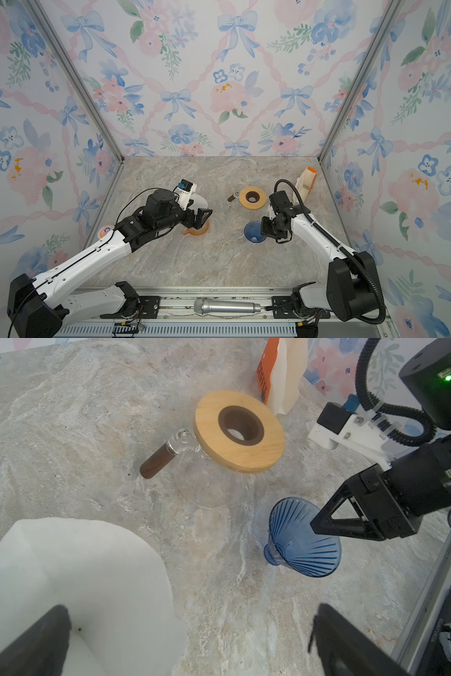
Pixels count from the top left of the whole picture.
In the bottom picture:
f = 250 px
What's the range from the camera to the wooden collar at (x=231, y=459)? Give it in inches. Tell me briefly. The wooden collar at (x=231, y=459) has a depth from the camera of 11.2in.
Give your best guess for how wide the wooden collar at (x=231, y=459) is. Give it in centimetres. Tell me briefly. Width-wise, the wooden collar at (x=231, y=459) comes in at 11.8cm.
